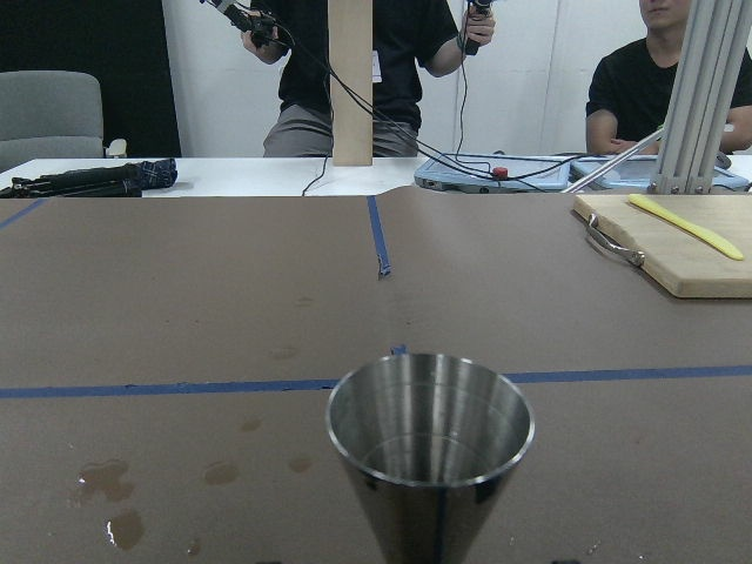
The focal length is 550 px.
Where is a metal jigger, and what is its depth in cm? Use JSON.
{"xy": [431, 429], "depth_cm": 15.3}
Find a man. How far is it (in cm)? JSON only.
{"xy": [632, 81], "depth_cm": 171.7}
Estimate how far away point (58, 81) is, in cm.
205.8
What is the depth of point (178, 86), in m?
2.31
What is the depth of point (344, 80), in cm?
119.4
